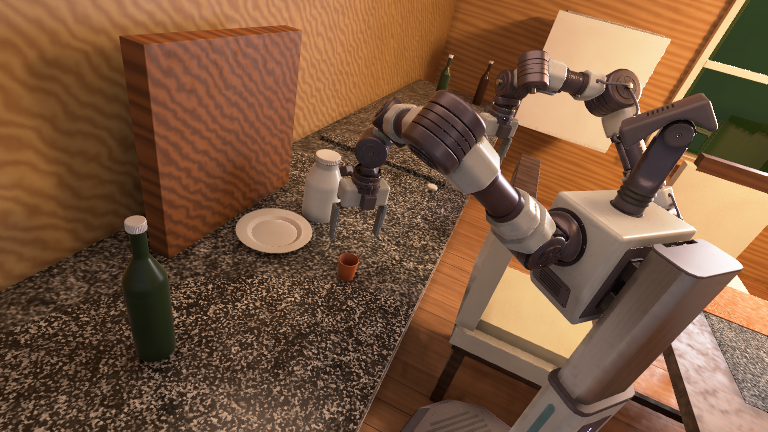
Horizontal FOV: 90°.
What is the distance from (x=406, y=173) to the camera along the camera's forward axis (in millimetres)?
1684

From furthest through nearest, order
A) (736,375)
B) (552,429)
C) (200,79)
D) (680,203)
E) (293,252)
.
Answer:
(680,203)
(736,375)
(293,252)
(552,429)
(200,79)

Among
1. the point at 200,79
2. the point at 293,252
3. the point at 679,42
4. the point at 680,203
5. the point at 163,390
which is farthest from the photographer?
the point at 679,42

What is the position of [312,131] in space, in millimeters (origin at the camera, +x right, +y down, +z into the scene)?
(-339, -400, 1821)

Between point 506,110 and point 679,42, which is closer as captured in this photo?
point 506,110

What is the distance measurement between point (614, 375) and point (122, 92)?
49.29 inches

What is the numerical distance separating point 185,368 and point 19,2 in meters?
0.712

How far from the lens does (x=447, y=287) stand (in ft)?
8.182

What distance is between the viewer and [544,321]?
156.6 centimetres

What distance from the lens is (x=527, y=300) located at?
1652 millimetres

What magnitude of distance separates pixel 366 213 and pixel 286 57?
55.6cm

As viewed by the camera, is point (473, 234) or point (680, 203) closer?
point (680, 203)

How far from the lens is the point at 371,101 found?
2387 millimetres

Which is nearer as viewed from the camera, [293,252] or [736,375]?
[293,252]

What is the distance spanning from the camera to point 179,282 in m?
0.928

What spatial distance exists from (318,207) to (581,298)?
76.4 centimetres

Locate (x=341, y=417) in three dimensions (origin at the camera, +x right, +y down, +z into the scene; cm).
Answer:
(-8.2, 39.0, 74.4)

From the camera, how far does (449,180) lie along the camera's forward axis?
621 mm

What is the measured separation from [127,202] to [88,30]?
42.4 centimetres

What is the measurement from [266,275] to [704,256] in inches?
37.55

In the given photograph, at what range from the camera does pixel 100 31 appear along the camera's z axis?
2.606 ft

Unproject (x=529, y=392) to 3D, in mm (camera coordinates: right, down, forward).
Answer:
(743, 901, 1964)

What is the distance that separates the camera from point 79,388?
0.686 metres
